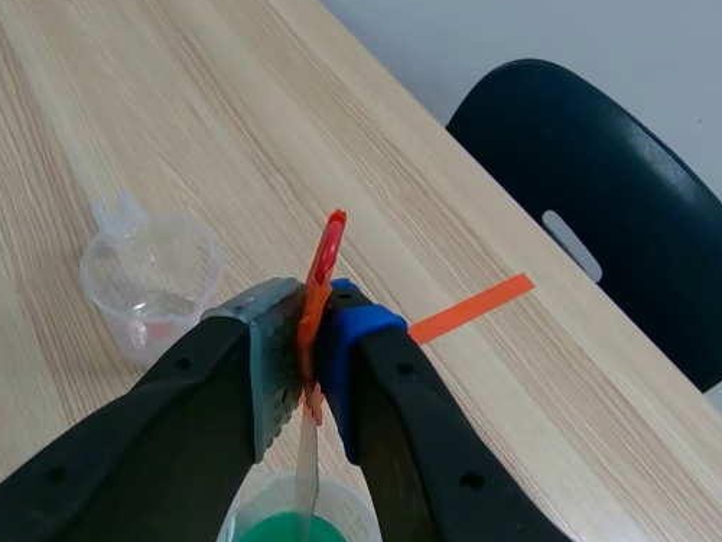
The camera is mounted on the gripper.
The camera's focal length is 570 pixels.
Q1. how far away is the surface at <233, 210> from the surface at <605, 172>
A. 83.5 cm
B. 40.3 cm
C. 19.5 cm
D. 9.4 cm
A1. B.

Q2. how far behind the surface at <357, 172>, depth-wise, is the surface at <441, 41>?
A. 141.3 cm
B. 69.6 cm
C. 34.2 cm
A2. C.

Q3. depth check: the surface at <605, 172> beyond the surface at <402, 281>?
A. No
B. Yes
A3. B.

Q4. What depth would a depth sensor at the camera report for the surface at <233, 210>?
A. 12.9 cm
B. 33.3 cm
C. 53.5 cm
D. 20.8 cm
A4. C.

